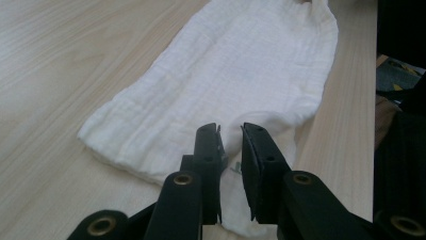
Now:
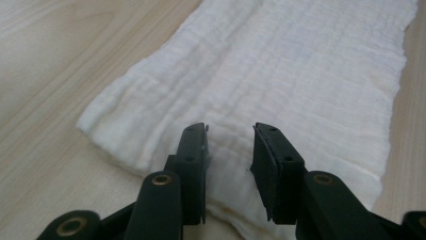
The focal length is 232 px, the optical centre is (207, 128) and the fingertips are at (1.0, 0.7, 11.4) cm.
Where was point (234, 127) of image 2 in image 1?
[191, 133]
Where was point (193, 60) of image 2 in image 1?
[160, 86]
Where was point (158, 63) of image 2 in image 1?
[134, 90]
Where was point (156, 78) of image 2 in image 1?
[132, 100]
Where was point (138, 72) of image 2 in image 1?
[120, 97]
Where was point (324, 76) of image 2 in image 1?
[263, 91]
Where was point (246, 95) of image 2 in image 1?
[201, 110]
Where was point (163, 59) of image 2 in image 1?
[139, 87]
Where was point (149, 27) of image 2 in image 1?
[130, 64]
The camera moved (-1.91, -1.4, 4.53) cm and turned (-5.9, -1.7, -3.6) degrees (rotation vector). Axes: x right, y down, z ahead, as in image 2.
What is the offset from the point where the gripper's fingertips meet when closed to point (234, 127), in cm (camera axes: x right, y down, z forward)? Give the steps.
Same point in image 1: (191, 133)
Lens distortion: small
Corrected for the turn = (191, 133) rotated by (5.9, 1.7, 3.6) degrees = (198, 108)
Disparity in x = 198 - 234 = -36 px
Pixels from centre = 198 - 207 = -9 px
Depth = (focal length × move right - pixels from centre × move ahead) / disparity = (232 × (-1.91) - (-9) × 4.53) / (-36) = (-443.12 - (-40.77)) / (-36) = -402.35 / (-36) = 11.2 cm
Right of the camera = (x - centre x) × depth / focal length = (234 - 207) × 11.2 / 232 = 1.3 cm
Down from the camera = (y - centre y) × depth / focal length = (127 - 128) × 11.2 / 232 = 0.0 cm
Offset = (right, down, depth) - fingertips = (1.3, 0.0, 11.2) - (1.0, 0.7, 11.4) = (0.3, -0.7, -0.2) cm
Between the fingers? yes
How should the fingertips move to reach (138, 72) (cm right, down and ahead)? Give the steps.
Same point in image 1: (120, 97)
Lens distortion: small
Corrected for the turn = (120, 97) rotated by (5.9, 1.7, 3.6) degrees = (129, 67)
Disparity in x = 129 - 138 = -9 px, too small to triangulate
Depth by eye ≈ 12.5 cm
Right of the camera = (x - centre x) × depth / focal length = (138 - 207) × 12.5 / 232 = -3.7 cm
Down from the camera = (y - centre y) × depth / focal length = (72 - 128) × 12.5 / 232 = -3.0 cm
Offset = (right, down, depth) - fingertips = (-3.7, -3.0, 12.5) - (1.0, 0.7, 11.4) = (-4.7, -3.7, 1.1) cm
Between the fingers? no
